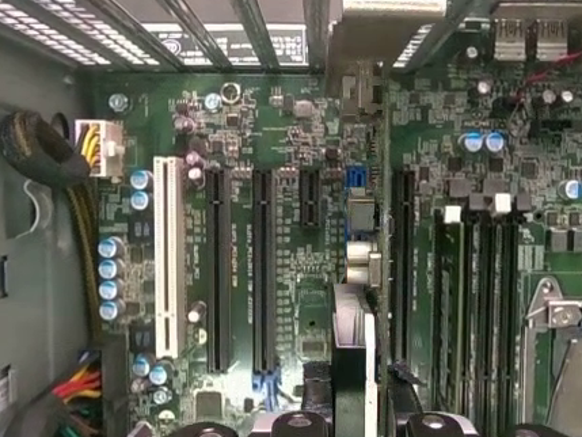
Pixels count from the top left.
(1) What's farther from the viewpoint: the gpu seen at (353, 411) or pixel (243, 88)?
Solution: pixel (243, 88)
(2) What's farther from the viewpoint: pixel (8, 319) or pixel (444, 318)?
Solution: pixel (444, 318)
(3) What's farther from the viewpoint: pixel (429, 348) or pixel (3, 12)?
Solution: pixel (429, 348)
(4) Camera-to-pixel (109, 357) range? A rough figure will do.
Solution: around 0.23 m
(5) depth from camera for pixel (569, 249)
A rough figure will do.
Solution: around 0.23 m
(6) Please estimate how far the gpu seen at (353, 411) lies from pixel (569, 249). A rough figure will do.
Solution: around 0.16 m
